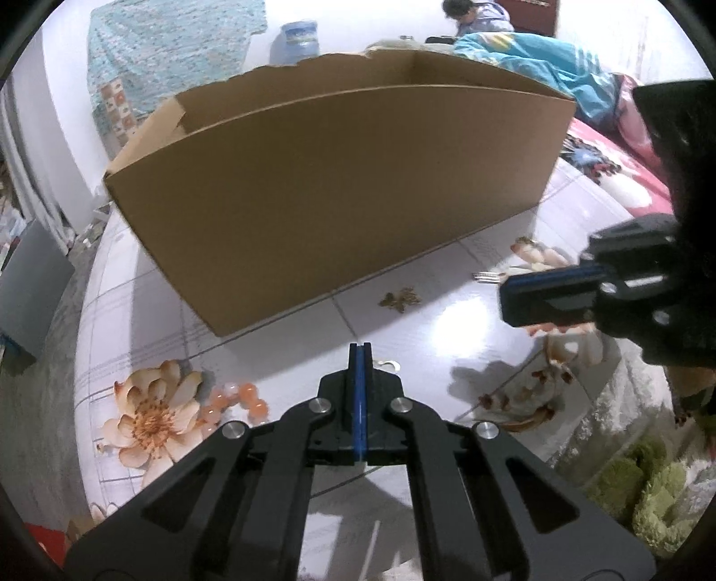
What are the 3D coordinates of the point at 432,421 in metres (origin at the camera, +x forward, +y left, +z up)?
(0.072, -0.022, -0.041)

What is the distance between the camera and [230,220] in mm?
98

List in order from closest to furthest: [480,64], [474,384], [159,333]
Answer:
[474,384]
[159,333]
[480,64]

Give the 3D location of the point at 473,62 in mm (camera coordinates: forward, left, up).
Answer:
(198, -120, 234)

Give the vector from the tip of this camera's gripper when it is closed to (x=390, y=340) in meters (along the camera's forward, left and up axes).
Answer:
(0.017, -0.017, 0.004)

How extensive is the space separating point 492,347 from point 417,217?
3.42 inches

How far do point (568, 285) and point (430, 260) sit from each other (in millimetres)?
102

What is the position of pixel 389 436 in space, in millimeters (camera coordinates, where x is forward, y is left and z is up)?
(71, -9, -45)

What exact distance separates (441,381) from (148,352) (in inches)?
7.28

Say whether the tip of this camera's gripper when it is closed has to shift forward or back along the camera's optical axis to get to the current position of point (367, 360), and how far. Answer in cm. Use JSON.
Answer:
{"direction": "back", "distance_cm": 2.3}

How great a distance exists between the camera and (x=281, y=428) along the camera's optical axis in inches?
2.75

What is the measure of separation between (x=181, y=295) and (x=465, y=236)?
0.19m

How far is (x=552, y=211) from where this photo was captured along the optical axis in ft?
0.71

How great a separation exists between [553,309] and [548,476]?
0.07 meters

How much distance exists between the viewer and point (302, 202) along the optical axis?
0.358 ft

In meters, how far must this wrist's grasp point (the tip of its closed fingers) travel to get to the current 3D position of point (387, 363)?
0.02

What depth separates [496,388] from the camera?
12.6 centimetres

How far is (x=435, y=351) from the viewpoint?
0.14 metres

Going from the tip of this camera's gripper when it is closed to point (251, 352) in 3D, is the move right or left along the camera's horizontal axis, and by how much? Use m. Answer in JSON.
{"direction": "left", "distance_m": 0.062}

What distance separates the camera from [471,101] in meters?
0.10

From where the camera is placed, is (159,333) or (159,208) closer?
(159,208)

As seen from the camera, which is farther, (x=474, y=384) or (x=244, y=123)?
(x=474, y=384)

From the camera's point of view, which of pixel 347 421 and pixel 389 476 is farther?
pixel 389 476

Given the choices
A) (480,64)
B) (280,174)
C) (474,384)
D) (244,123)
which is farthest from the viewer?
(480,64)

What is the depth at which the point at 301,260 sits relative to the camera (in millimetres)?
136

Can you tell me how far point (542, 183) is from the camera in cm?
19.5

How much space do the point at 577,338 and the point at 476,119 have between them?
14.9 cm
